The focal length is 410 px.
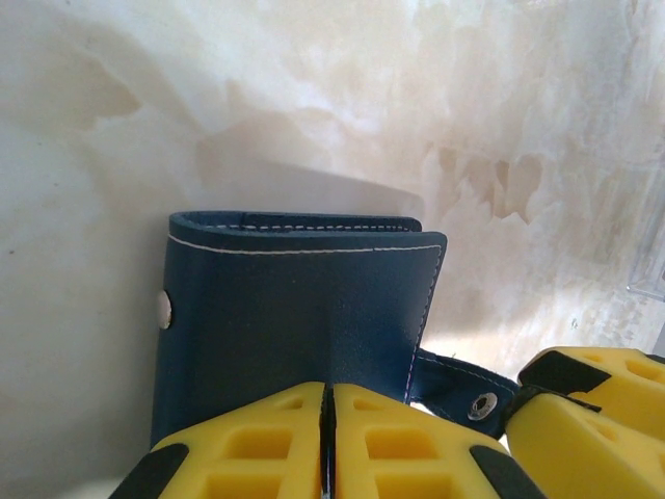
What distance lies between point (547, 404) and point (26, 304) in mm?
105

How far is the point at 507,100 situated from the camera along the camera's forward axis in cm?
13.8

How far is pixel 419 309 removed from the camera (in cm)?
11.5

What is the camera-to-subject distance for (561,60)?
0.15 m

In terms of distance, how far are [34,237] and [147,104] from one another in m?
0.03

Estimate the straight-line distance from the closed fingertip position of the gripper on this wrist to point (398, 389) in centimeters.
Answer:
3.5

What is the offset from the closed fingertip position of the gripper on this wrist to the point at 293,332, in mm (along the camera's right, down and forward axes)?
(-8, -18, -8)

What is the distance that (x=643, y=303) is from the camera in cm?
41.7

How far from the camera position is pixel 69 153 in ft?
0.20

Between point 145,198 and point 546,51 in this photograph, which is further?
point 546,51

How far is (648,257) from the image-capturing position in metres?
0.36

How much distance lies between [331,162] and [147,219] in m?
0.04

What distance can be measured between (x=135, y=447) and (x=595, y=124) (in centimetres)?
22.8

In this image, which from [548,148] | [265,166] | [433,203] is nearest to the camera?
[265,166]

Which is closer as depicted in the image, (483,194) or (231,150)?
(231,150)

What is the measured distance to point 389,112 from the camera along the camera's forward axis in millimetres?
104

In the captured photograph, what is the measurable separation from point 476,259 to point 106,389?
0.13 metres

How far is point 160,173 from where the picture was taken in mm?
72

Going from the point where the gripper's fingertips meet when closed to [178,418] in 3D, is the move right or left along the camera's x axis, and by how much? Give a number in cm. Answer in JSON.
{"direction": "left", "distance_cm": 2.8}

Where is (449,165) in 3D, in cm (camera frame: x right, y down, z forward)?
(3.9, -2.7, 12.7)

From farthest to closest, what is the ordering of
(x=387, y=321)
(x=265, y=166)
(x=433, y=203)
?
(x=433, y=203) → (x=387, y=321) → (x=265, y=166)

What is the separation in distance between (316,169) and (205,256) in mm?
37

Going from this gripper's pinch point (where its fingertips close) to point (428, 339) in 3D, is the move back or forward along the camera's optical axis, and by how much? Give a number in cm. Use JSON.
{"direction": "forward", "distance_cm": 5.7}

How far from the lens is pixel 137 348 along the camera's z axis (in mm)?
78

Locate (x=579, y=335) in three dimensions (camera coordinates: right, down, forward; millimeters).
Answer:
(181, 59, 289)

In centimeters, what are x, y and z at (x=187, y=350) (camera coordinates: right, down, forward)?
(-2.5, 1.7, 7.3)

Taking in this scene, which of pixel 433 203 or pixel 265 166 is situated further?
pixel 433 203
